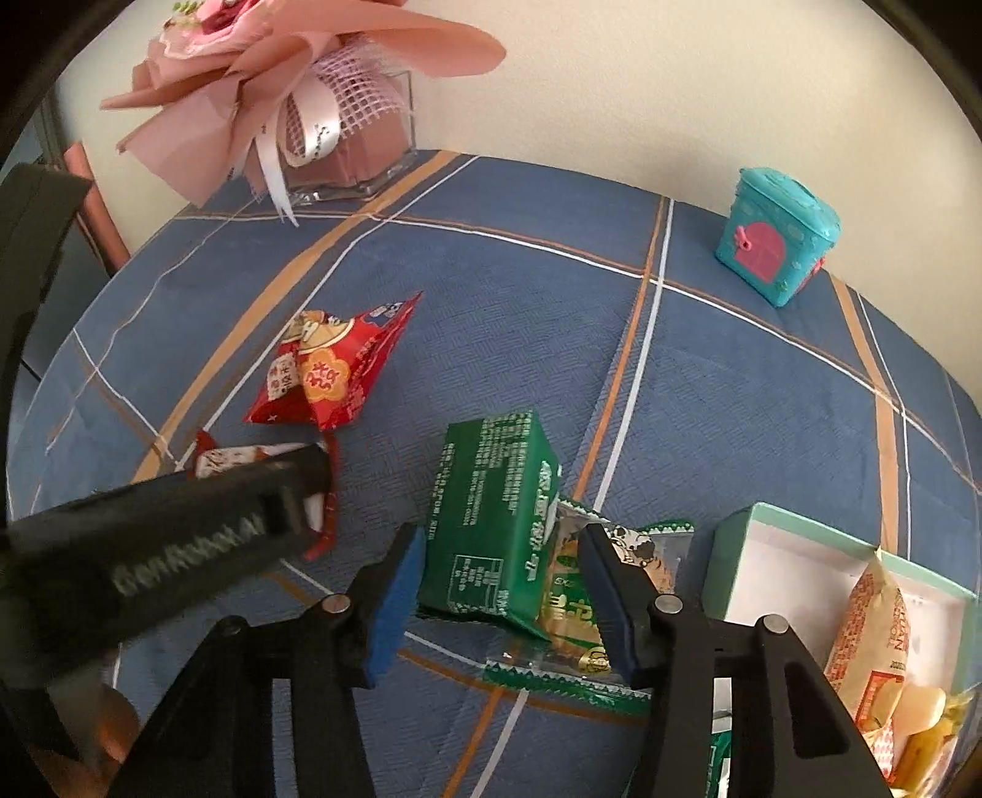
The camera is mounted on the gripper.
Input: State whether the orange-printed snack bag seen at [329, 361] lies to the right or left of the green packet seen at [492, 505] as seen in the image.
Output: Left
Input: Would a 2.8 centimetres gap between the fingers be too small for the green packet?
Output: Yes
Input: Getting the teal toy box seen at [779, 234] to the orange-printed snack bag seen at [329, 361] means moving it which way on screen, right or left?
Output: Left
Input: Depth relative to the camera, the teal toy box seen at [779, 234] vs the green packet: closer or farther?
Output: Farther
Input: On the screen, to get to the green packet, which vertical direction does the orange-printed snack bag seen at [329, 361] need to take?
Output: Down
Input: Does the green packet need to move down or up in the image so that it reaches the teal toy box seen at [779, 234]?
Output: Up
